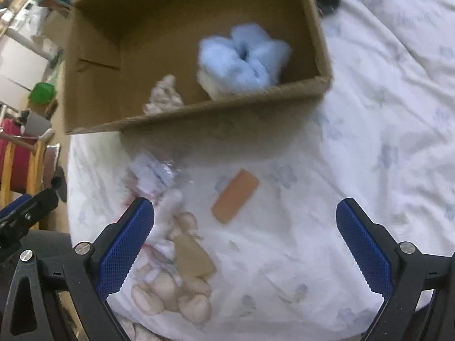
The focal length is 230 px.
**How wide is the tan cylinder at (235, 195), for grasping purposes? I need it in millimeters. A rough figure will do.**
26

**I want to know how far the crinkled plastic wrapper at (153, 172) is from the camera. I need it in millimeters. A rough figure will do.**
228

